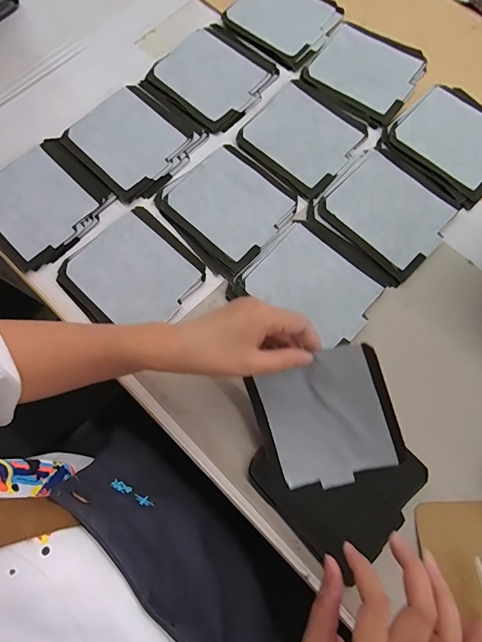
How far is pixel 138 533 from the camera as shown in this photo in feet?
0.87

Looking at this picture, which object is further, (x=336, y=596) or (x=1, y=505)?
(x=336, y=596)

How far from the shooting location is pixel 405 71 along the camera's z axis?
0.52 meters

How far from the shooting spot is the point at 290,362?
0.33 metres

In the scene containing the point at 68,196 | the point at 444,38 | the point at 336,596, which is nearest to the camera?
the point at 336,596

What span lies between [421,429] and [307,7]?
1.964ft

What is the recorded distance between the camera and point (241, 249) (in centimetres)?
44.9

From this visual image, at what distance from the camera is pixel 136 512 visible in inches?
11.14

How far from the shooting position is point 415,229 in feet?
1.47

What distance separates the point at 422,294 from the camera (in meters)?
0.43

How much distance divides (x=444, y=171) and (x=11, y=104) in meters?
0.57

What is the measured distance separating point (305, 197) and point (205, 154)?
5.57 inches

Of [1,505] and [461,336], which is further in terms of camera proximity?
[461,336]

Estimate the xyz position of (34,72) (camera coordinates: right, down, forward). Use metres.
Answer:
(-0.284, -0.343, 0.526)

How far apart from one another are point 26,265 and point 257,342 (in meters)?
0.30

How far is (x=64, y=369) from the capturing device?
0.34 m

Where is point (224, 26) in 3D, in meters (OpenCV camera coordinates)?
(-0.024, -0.428, 0.554)

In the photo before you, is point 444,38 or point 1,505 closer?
point 1,505

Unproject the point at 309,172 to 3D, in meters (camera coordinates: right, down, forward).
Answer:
(0.085, -0.186, 0.477)

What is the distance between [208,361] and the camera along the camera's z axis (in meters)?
0.32

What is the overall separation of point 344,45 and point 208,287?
15.85 inches

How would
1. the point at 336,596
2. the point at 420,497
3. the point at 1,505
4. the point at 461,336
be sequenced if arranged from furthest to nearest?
1. the point at 461,336
2. the point at 420,497
3. the point at 336,596
4. the point at 1,505

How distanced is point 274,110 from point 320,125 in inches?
2.53
